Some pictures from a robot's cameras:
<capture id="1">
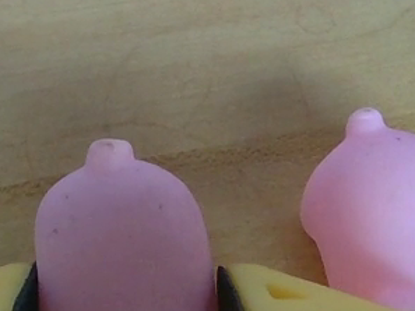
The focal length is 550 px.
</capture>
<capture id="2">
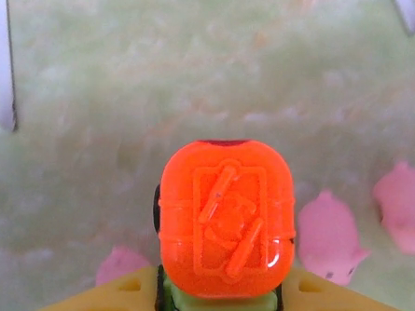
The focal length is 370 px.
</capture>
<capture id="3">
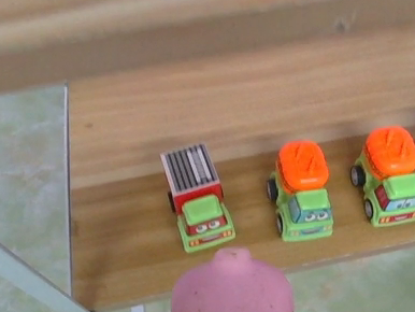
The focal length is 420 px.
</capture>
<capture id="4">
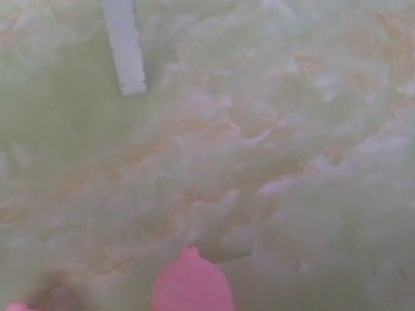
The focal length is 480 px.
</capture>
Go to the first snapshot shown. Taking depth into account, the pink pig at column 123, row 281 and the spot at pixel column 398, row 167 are 5.1 centimetres apart.
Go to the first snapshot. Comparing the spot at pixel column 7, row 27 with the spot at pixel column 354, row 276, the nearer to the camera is the spot at pixel column 354, row 276.
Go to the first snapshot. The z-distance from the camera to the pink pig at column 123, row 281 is 8.2 centimetres.
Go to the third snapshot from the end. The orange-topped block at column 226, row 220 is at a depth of 6.4 centimetres.
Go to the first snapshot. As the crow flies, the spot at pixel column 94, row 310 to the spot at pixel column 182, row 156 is 4.9 centimetres.
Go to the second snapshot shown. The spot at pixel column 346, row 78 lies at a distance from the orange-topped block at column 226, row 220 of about 20.6 centimetres.
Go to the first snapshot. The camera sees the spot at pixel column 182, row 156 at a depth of 12.4 centimetres.
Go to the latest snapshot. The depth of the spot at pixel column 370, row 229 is 20.3 centimetres.
